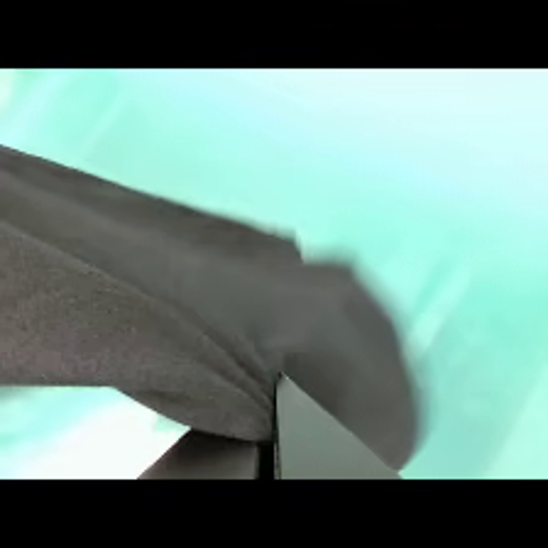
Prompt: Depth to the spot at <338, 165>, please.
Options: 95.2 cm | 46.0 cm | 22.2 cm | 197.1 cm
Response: 46.0 cm

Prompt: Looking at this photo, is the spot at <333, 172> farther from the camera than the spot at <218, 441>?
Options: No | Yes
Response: Yes

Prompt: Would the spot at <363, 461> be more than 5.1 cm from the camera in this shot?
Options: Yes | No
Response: Yes

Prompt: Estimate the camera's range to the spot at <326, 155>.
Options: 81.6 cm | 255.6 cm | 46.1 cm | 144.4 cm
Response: 46.1 cm

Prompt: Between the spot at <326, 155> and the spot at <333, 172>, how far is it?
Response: 1.5 cm

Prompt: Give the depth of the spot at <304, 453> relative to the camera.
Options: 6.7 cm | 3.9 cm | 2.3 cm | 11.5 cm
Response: 11.5 cm

